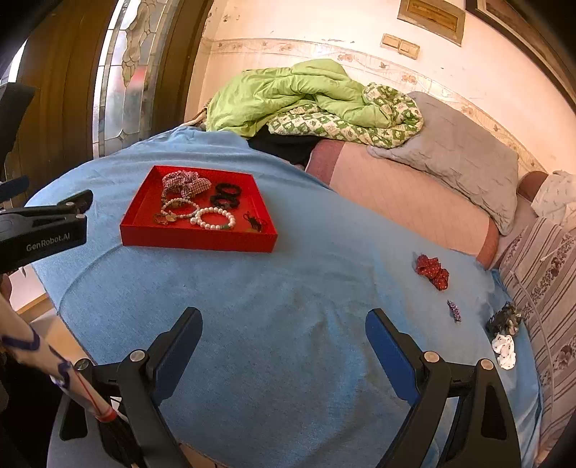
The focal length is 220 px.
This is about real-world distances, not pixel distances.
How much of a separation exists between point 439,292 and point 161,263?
0.524m

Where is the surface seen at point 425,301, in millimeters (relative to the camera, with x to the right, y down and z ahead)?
(270, 103, 350)

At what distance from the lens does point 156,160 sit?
0.475 m

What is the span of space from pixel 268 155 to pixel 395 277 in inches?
22.24

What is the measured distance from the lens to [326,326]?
25.9 cm

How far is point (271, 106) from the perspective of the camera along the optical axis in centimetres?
69.6

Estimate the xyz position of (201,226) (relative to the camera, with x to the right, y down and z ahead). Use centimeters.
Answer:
(-13.6, -3.5, 34.3)

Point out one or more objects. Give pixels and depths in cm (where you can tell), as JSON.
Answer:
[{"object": "red scrunchie", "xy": [432, 271], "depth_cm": 39.3}, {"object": "small clip", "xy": [454, 310], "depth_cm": 33.6}, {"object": "red tray", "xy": [198, 242], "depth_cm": 30.0}, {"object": "green quilt", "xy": [306, 97], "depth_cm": 71.3}, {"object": "grey pillow", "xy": [461, 155], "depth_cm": 54.4}, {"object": "dark scrunchie", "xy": [504, 319]}]

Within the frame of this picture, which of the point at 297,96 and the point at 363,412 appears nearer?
the point at 363,412

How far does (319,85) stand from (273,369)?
2.741 feet

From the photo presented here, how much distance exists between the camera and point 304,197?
1.875 feet

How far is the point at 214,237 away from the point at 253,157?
43.4 cm

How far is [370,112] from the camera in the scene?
1.923 ft

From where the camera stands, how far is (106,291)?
200 millimetres

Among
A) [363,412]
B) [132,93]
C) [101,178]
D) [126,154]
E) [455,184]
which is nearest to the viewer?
[363,412]

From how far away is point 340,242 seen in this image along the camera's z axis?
0.436 meters

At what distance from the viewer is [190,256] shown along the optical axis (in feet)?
0.953

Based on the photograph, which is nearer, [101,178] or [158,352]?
[158,352]
